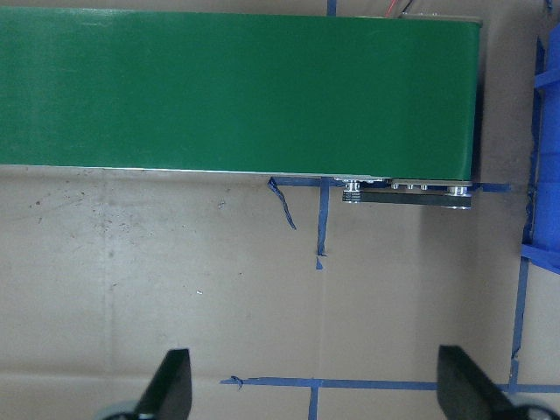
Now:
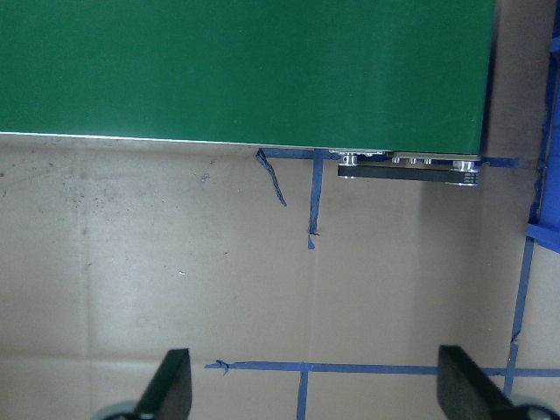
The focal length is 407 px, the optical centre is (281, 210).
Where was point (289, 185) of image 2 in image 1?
[298, 210]
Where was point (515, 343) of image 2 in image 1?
[516, 359]
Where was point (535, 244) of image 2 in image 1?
[530, 264]
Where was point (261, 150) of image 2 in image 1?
[272, 179]
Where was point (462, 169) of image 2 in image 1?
[455, 194]
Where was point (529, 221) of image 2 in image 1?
[523, 242]
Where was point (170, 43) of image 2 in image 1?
[193, 86]
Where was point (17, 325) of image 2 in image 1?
[47, 342]
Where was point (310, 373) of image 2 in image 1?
[319, 388]
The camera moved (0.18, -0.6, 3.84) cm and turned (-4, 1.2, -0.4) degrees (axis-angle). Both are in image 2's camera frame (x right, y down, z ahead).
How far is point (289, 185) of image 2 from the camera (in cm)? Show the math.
Match in image 1: (298, 210)
Lens distortion: small
Corrected for the turn = (298, 210) rotated by (4, -1.2, 0.4) degrees = (290, 182)
Disparity in y = 182 − 185 = -3 px, too small to triangulate
Estimated depth ≈ 43.1 cm
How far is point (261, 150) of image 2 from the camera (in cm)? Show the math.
Match in image 1: (272, 179)
Lens distortion: small
Corrected for the turn = (272, 179) rotated by (4, -1.2, 0.4) degrees = (264, 150)
Disparity in x = 264 − 261 = 3 px, too small to triangulate
Estimated depth ≈ 42.3 cm
